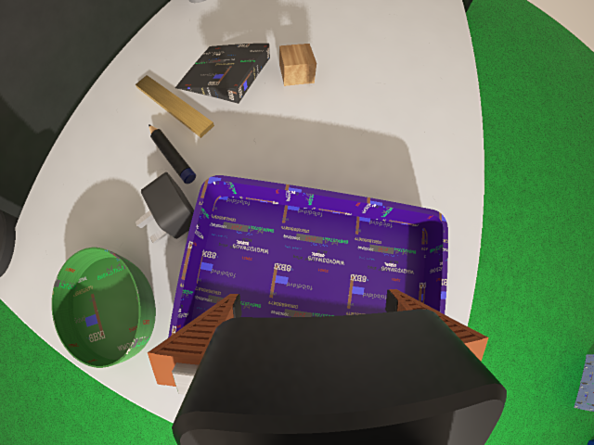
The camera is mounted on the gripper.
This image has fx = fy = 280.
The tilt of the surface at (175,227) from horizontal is 90°.
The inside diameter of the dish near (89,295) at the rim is 10.0 cm.
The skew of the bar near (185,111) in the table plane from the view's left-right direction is 40°.
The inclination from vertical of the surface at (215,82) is 74°.
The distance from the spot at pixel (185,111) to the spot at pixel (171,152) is 5.6 cm.
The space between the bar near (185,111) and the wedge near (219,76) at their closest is 0.9 cm.
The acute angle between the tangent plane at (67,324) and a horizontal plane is 86°.
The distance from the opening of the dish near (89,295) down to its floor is 3.0 cm.
